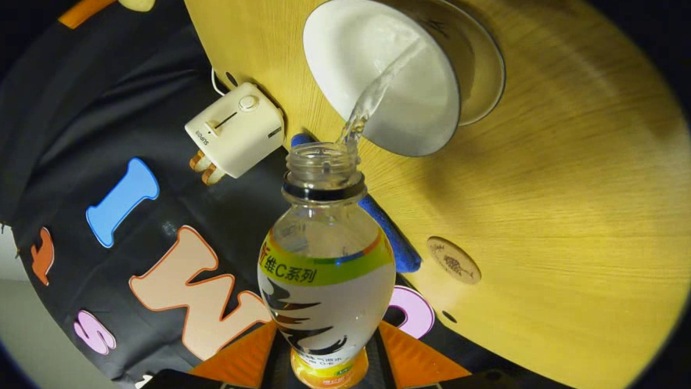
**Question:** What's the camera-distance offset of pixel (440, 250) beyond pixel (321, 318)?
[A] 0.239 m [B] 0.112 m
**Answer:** [A] 0.239 m

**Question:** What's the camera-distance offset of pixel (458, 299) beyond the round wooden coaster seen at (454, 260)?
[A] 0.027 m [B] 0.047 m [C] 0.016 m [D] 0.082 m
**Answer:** [D] 0.082 m

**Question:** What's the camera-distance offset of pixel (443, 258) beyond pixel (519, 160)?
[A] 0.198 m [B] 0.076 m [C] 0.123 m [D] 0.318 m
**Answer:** [A] 0.198 m

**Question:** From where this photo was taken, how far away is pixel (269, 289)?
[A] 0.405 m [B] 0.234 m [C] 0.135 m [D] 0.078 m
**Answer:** [D] 0.078 m

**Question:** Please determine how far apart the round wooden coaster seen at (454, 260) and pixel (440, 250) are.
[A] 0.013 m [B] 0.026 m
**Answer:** [B] 0.026 m

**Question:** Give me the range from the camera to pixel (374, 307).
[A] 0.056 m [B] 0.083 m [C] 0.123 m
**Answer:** [B] 0.083 m

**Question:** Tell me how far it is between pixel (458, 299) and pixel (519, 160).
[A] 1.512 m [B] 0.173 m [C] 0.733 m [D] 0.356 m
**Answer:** [D] 0.356 m

